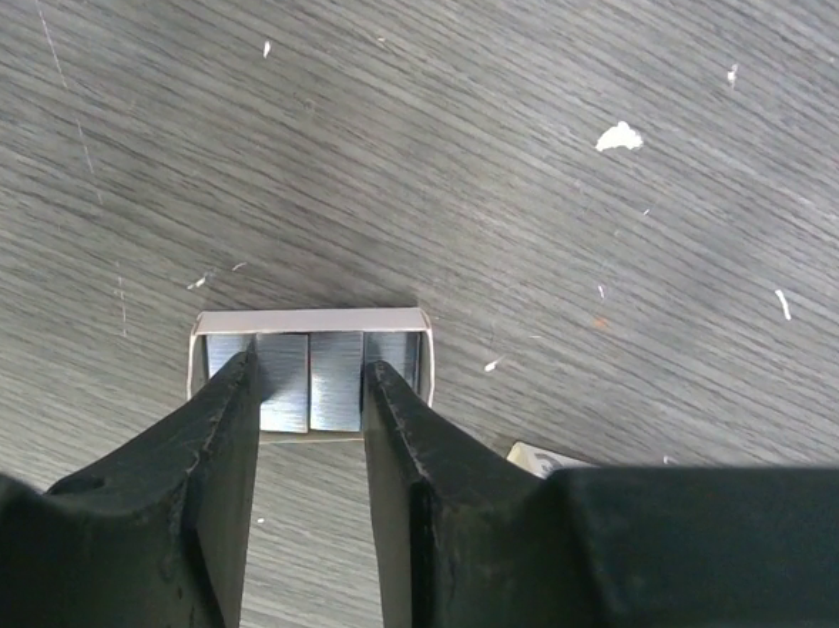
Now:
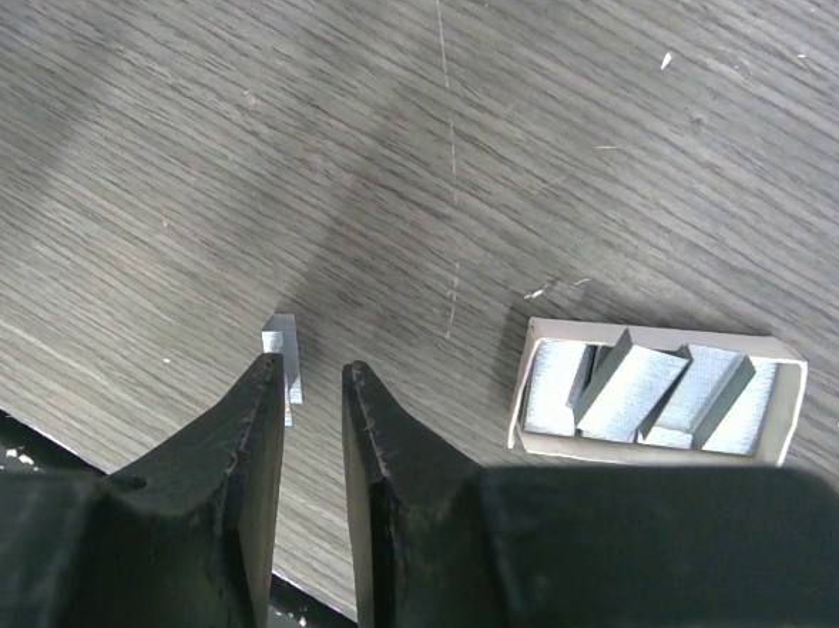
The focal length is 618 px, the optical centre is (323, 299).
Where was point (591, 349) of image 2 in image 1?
[252, 338]
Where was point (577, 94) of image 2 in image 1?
[192, 86]
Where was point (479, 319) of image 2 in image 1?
[151, 314]
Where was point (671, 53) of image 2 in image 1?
[269, 41]
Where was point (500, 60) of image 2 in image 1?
[111, 57]
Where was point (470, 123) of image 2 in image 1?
[97, 121]
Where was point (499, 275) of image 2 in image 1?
[159, 269]
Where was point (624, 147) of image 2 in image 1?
[247, 134]
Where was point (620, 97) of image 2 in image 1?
[233, 86]
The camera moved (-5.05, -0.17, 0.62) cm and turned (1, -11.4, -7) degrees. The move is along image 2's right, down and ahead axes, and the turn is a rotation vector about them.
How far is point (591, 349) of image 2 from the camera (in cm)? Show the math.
Same point in image 1: (252, 338)
Lens distortion: small
Without the rotation = (252, 338) rotated by (-1, 11.4, 7) degrees = (370, 347)
Shift in x = 370 - 591 = -221 px
Pixels from centre = 370 - 323 = 47 px
Depth = (focal length × move right - pixels from centre × move ahead) / shift = (618 × (-5.05) - 47 × 0.62) / (-221) = (-3120.9 - 29.14) / (-221) = -3150.04 / (-221) = 14.3 cm
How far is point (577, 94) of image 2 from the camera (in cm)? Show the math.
Same point in image 1: (192, 86)
Lens distortion: small
Without the rotation = (192, 86) rotated by (-1, 11.4, 7) degrees = (342, 95)
Shift in x = 342 - 577 = -235 px
Pixels from centre = 342 - 323 = 19 px
Depth = (focal length × move right - pixels from centre × move ahead) / shift = (618 × (-5.05) - 19 × 0.62) / (-235) = (-3120.9 - 11.78) / (-235) = -3132.68 / (-235) = 13.3 cm
